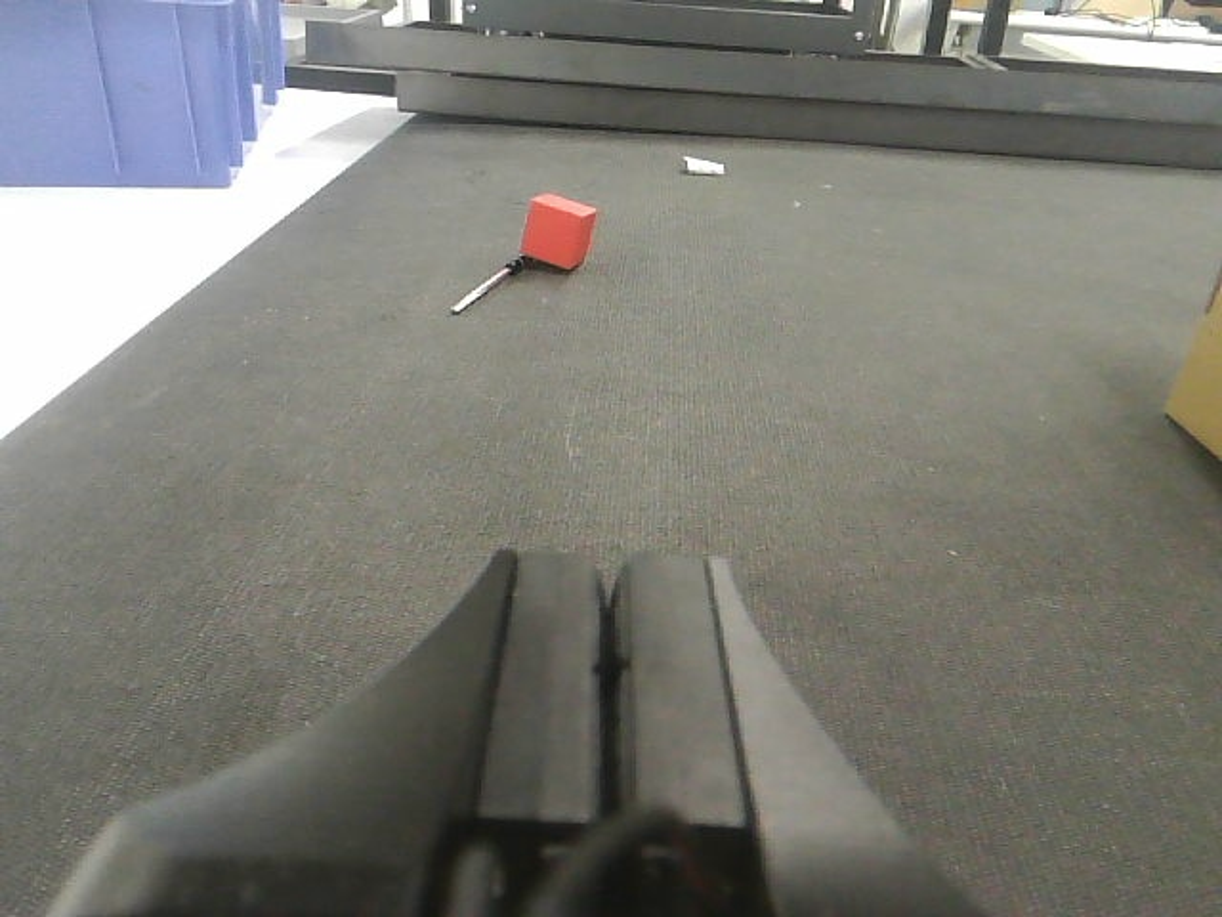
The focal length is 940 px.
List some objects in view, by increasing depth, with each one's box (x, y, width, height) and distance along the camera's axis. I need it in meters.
- cardboard box: [1165, 275, 57, 183], 0.448 m
- red cube: [521, 193, 77, 76], 0.590 m
- blue plastic bin: [0, 0, 283, 187], 0.782 m
- small white object: [682, 157, 44, 19], 0.849 m

